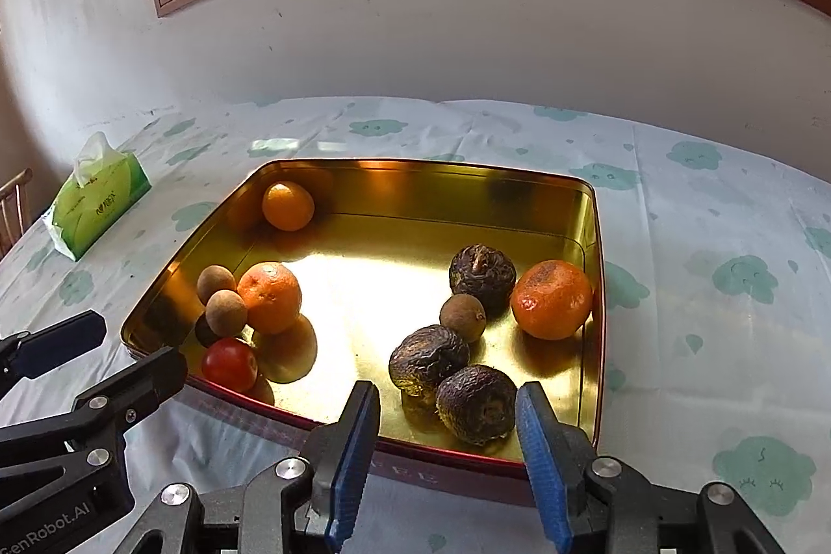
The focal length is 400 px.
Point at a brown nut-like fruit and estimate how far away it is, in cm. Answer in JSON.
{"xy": [461, 313], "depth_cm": 19.4}
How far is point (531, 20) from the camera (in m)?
0.444
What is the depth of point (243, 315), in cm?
18.8
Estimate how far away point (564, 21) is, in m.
0.430
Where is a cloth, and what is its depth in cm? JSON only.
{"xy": [786, 354], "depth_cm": 18.3}
